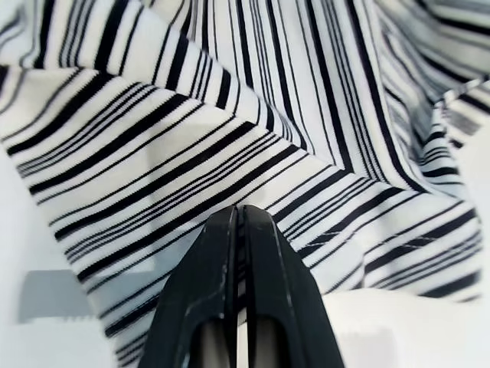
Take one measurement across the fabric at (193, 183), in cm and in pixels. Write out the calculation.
Actual size: about 19.2 cm
Endpoints: (25, 183), (462, 183)
Size in the image = 462 - 25 = 437 px
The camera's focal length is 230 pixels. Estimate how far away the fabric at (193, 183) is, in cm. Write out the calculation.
Depth = focal length * actual size / size in the image = 230 * 19.2 / 437 = 10.1 cm
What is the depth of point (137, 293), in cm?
9.4
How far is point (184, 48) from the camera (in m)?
0.108
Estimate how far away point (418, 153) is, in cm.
11.2
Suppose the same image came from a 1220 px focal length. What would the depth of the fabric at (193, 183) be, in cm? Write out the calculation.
Depth = focal length * actual size / size in the image = 1220 * 19.2 / 437 = 53.6 cm
